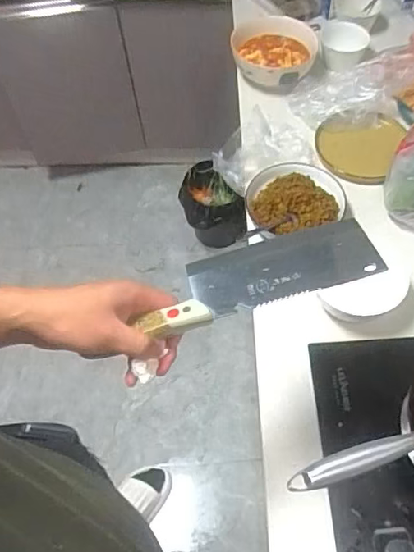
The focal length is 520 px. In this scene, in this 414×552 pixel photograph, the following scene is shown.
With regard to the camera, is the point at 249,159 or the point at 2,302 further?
the point at 249,159

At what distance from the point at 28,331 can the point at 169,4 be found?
5.726 feet

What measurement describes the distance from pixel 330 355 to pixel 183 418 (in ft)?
3.07

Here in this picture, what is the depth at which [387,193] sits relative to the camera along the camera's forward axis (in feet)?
3.27

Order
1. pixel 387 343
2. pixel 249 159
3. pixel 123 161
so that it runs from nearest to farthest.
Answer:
pixel 387 343, pixel 249 159, pixel 123 161

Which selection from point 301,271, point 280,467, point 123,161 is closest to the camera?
point 301,271

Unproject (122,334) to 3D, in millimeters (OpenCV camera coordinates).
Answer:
(-76, 54, 490)

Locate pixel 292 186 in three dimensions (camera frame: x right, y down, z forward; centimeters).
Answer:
(17.5, -18.2, 104.8)

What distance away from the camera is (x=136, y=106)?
2305 mm

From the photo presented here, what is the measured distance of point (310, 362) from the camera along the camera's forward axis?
0.88 metres

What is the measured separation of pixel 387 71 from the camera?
1.24 meters

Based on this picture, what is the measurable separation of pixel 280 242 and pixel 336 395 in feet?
1.16

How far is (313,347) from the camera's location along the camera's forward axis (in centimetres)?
89.2

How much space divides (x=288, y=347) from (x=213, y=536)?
891 mm

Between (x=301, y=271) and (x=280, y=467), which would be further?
(x=280, y=467)

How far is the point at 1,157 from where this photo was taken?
2.49 m

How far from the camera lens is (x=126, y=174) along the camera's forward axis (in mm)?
2481

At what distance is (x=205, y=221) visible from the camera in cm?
188.9

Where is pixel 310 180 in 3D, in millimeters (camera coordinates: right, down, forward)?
(216, -198, 1058)

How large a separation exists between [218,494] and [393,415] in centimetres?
93.3

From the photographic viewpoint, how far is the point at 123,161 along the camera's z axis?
248.9 cm

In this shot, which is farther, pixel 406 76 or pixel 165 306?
pixel 406 76

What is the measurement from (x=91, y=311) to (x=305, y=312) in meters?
0.49
